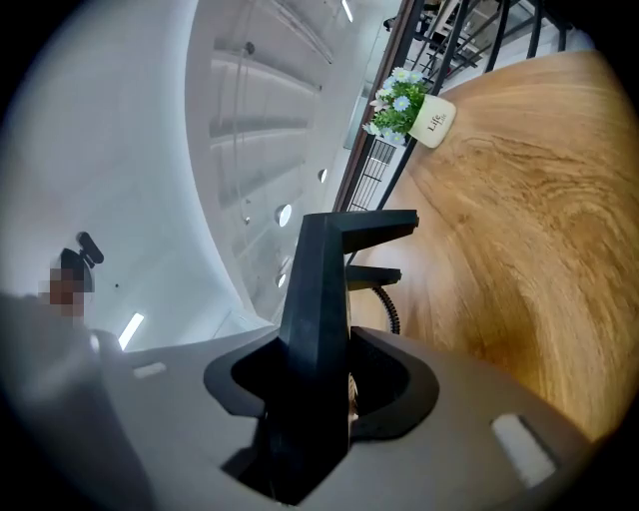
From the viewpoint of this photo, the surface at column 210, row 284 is 278.1 cm away.
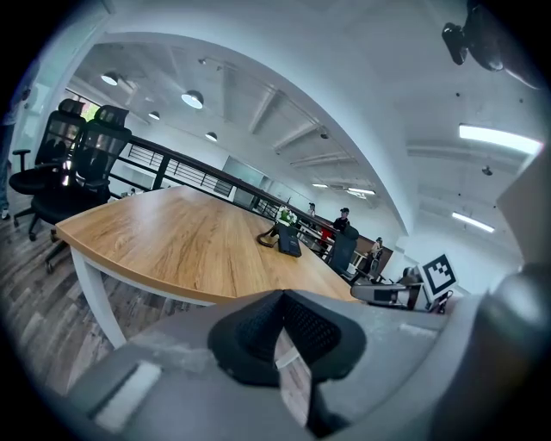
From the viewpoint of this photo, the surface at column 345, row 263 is 169.0 cm away.
